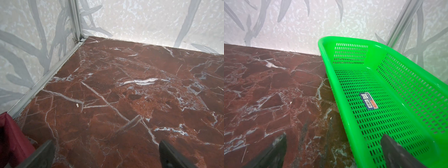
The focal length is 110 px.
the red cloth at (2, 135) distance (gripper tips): 16.1 cm
